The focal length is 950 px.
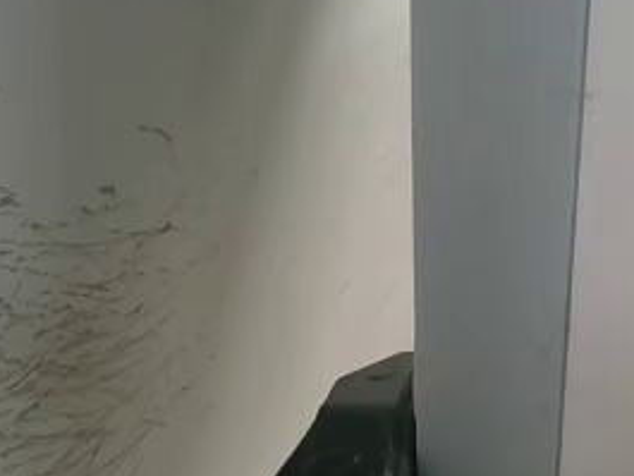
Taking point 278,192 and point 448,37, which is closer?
point 448,37

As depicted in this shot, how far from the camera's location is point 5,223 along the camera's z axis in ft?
0.314

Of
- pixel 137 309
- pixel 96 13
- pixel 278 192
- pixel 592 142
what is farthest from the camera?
pixel 278 192

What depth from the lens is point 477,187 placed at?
6.2cm

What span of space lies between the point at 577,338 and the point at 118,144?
0.064 meters

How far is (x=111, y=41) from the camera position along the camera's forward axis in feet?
0.330

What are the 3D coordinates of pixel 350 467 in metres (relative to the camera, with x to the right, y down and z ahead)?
(0.002, 0.017, 0.069)

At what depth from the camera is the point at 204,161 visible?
0.129 meters

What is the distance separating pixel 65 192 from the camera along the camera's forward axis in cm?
10.3

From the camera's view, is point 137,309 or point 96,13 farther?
point 137,309

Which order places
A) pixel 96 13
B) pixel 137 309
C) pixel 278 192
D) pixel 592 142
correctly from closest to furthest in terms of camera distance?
pixel 592 142, pixel 96 13, pixel 137 309, pixel 278 192

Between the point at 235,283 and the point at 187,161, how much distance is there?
34 mm

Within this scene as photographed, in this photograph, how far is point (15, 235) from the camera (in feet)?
0.320

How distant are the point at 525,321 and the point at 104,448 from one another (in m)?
0.085

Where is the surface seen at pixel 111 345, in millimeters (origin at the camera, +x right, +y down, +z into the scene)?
(-25, 14, 124)

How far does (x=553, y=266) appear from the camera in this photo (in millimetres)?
60

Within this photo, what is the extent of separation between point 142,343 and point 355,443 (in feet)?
0.214

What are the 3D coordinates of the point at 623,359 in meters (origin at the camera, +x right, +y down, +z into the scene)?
(0.020, 0.008, 0.061)

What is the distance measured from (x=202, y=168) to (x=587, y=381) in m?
0.077

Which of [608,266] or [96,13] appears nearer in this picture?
[608,266]

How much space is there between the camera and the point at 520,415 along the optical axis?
6.4cm

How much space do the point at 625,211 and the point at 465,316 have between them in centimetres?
1.3

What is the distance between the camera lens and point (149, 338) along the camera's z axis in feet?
0.435
